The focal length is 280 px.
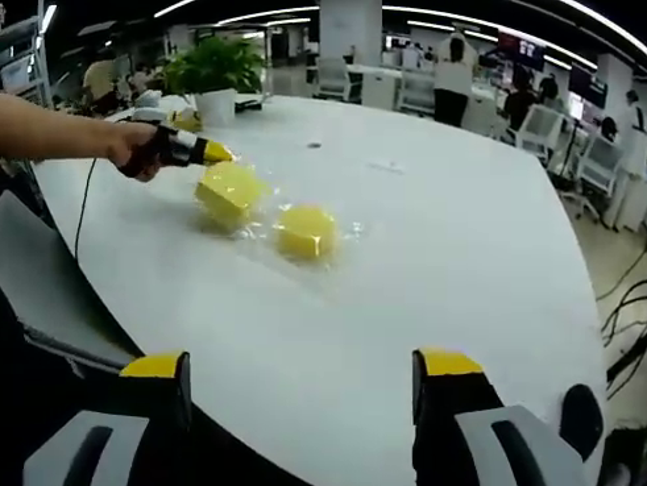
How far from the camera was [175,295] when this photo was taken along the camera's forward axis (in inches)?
12.01

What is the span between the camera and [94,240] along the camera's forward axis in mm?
375

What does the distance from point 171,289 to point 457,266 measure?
385 mm

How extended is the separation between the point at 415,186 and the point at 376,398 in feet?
1.409

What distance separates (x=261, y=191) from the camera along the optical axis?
1.335 feet

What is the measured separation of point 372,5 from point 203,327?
6.360 meters

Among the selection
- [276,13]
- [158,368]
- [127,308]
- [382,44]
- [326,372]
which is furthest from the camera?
[382,44]

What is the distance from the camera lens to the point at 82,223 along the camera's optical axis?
1.348 feet

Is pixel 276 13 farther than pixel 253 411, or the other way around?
pixel 276 13

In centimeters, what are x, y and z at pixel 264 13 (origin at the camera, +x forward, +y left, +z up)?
(422.1, 111.4, 473.7)

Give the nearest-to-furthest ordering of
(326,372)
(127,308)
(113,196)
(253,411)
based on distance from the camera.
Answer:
(253,411)
(326,372)
(127,308)
(113,196)

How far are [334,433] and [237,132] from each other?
0.832 meters

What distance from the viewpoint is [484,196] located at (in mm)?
526

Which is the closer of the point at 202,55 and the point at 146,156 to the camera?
the point at 146,156

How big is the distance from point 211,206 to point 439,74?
2724 millimetres

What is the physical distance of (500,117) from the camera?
2270 millimetres

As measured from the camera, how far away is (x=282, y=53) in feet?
15.684

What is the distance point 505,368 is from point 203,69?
100.6cm

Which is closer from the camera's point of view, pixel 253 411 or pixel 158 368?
pixel 158 368

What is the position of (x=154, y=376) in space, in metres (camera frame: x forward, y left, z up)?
(0.079, 0.059, -0.049)

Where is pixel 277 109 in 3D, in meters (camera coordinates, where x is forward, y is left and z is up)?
(1.029, 0.180, 0.540)

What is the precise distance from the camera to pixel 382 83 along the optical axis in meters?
2.753

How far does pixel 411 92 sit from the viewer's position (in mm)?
2718
